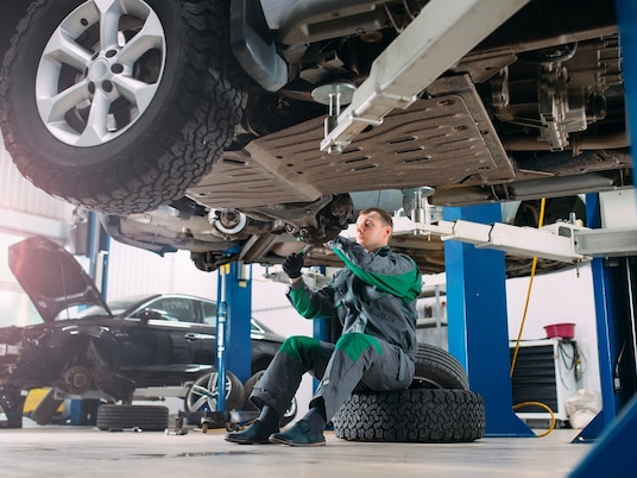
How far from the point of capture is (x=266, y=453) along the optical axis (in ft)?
7.11

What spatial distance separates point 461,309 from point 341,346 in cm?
179

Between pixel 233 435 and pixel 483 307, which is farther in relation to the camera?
pixel 483 307

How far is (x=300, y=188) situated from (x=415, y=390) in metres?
1.09

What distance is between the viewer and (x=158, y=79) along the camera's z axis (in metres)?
1.86

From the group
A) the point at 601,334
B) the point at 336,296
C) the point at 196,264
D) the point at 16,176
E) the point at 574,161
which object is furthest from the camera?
the point at 16,176

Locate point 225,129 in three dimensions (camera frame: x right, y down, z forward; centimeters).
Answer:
(-26, -31, 191)

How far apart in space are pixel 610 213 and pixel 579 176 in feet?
4.34

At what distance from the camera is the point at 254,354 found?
22.1ft

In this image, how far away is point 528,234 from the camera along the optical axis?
3950mm

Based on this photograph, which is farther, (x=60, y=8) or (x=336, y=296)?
(x=336, y=296)

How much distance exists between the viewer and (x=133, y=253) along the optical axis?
1348 centimetres

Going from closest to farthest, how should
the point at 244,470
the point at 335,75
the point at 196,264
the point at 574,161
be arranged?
the point at 244,470, the point at 335,75, the point at 574,161, the point at 196,264

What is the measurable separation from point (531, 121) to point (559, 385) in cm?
530

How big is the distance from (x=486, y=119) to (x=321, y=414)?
1.24 meters

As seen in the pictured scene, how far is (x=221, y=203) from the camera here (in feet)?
10.1

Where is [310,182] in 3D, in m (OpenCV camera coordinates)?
(-0.03, -0.23, 2.85)

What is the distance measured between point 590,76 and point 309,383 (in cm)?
841

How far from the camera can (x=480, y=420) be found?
340cm

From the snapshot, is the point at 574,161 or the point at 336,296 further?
the point at 336,296

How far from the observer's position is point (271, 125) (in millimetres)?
2364

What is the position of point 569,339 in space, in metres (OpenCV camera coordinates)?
(2.69, 1.08, 7.40)

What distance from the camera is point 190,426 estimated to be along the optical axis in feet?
18.4
